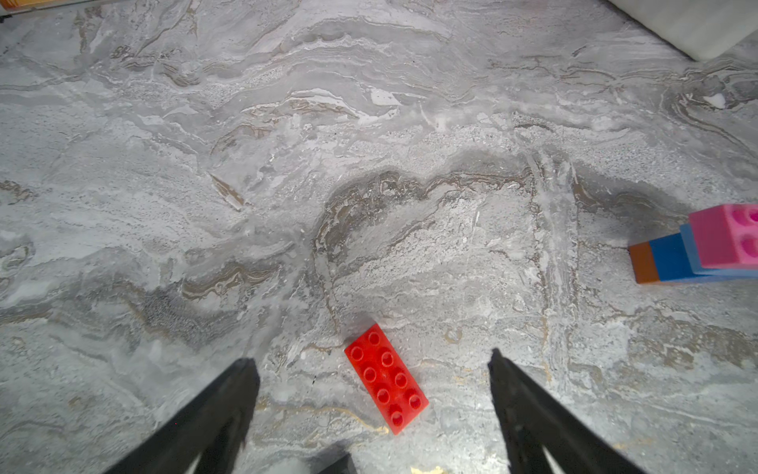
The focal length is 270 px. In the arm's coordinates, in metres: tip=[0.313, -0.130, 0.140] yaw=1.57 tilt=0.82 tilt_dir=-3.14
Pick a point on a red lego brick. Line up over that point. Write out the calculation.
Red lego brick: pixel (393, 389)
Where the gripper would land: (374, 350)
Gap right in the picture ≈ 0.014 m
Gap up in the picture ≈ -0.024 m
Picture right, in the arm's axes = (cos(yaw), sin(yaw)) = (cos(1.57), sin(1.57)) = (0.001, 1.000)
Picture up, in the arm's axes = (-sin(yaw), cos(yaw)) = (-1.000, 0.001)
Move = gap right × picture right + gap up × picture up = 0.014 × (0.001, 1.000) + (-0.024) × (-1.000, 0.001) = (0.024, 0.014) m
Goal = tip + move = (0.313, -0.130) + (0.024, 0.014) = (0.337, -0.116) m
Length of the move = √(0.024² + 0.014²) = 0.028 m
Lined up already (within 0.02 m)? 0.028 ≥ 0.02, so no
